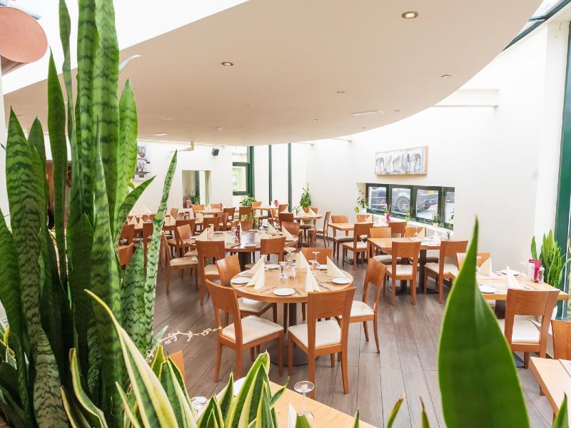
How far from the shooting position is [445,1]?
1.91m

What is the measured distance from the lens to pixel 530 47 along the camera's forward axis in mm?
4108

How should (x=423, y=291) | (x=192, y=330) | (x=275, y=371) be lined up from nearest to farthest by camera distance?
(x=275, y=371) < (x=192, y=330) < (x=423, y=291)

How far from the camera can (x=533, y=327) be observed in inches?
117

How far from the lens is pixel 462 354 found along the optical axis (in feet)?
1.19

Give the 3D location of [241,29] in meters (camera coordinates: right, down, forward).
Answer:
(-0.26, -1.16, 2.44)

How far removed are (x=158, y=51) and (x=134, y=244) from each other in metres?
4.94

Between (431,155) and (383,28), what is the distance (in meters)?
4.73

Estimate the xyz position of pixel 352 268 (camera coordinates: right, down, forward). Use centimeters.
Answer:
(126, 100, 689)

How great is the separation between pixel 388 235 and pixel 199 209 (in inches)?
257

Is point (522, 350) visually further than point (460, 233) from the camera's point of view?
No

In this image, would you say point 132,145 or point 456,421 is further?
point 132,145

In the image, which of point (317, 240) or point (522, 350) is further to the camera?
point (317, 240)

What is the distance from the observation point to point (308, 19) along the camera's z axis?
224cm

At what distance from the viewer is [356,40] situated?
2529 mm

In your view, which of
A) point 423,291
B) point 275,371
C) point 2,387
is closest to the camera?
point 2,387

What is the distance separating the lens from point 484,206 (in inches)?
203

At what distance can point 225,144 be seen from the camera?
11.4 m

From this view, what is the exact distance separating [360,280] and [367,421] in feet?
11.9

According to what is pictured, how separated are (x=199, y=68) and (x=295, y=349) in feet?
9.00

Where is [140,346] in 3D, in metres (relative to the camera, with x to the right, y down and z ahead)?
(-0.31, 0.29, 0.87)

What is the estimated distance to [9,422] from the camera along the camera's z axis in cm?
88

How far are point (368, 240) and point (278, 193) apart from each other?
7.62m
